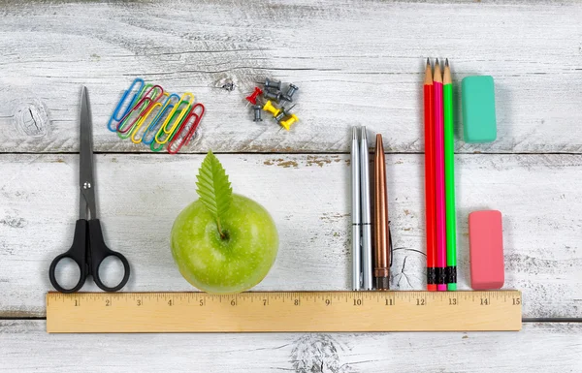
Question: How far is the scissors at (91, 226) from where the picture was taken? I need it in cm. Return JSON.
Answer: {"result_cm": 72.3}

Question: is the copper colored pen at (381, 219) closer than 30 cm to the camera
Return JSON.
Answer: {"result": false}

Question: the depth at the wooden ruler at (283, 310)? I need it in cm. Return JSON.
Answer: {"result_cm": 73.3}

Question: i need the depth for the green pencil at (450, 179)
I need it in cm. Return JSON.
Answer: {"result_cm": 73.0}

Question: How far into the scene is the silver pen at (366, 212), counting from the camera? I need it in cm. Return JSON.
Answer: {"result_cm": 72.8}

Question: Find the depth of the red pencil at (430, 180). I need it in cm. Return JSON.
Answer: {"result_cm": 73.1}

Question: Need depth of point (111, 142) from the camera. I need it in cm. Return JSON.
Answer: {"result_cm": 74.3}

